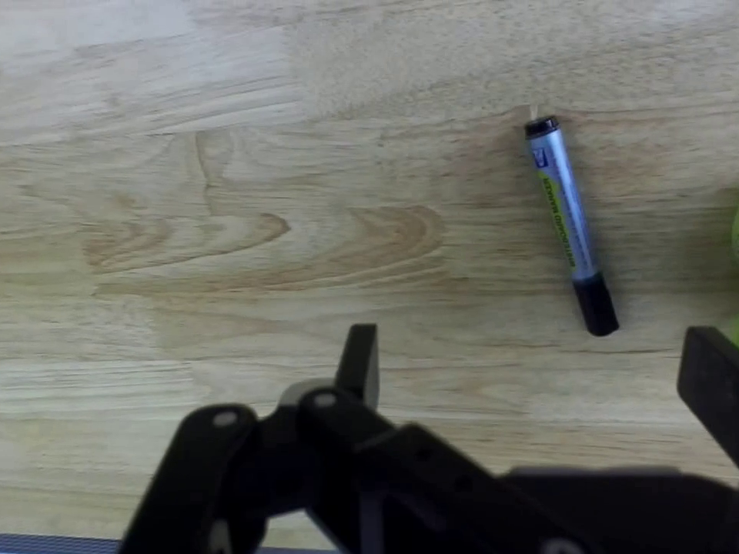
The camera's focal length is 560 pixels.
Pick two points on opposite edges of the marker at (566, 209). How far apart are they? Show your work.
True span ≈ 12.9 cm
Edge pixels: (538, 118), (606, 334)
Apparent span = √((606 - 538)² + (334 - 118)²) = 226 px
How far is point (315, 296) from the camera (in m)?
0.360
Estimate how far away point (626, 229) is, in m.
0.316
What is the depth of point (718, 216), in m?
0.306
